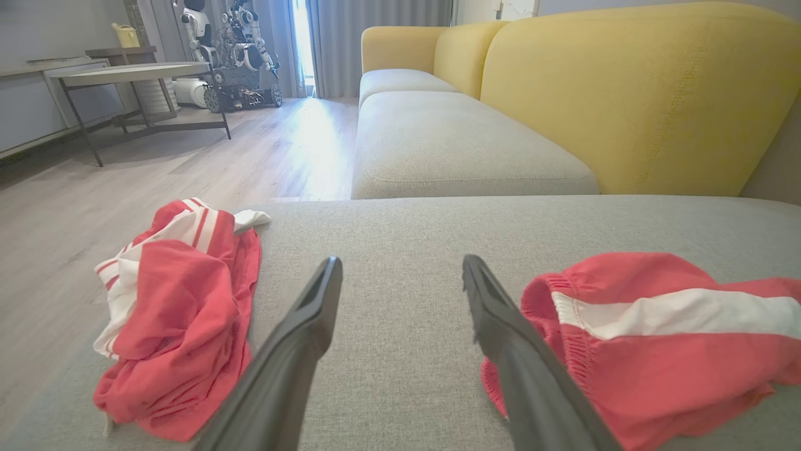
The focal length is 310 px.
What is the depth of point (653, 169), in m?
0.636
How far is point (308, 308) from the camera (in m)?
0.081
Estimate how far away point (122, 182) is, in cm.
145.1
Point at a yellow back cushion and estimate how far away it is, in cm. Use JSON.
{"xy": [654, 86], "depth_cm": 59.1}
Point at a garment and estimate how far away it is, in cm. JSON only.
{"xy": [179, 276], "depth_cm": 21.3}
